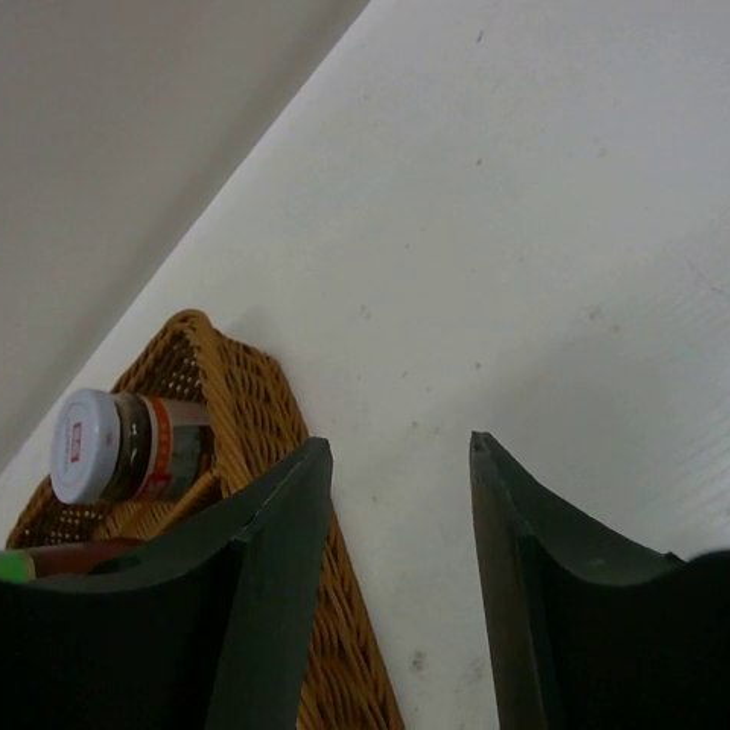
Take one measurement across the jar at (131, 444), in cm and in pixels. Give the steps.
Actual size ~ 5.6 cm
Endpoints: (131, 394), (131, 499)
Apparent size = 499 - 394 = 105 px
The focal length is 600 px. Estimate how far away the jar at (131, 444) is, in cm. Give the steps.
Depth = focal length * actual size / apparent size = 600 * 5.6 / 105 = 32.0 cm
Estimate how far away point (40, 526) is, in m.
0.46
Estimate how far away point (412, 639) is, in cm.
26.9
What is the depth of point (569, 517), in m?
0.09
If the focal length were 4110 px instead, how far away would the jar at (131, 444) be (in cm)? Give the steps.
Depth = focal length * actual size / apparent size = 4110 * 5.6 / 105 = 219.2 cm
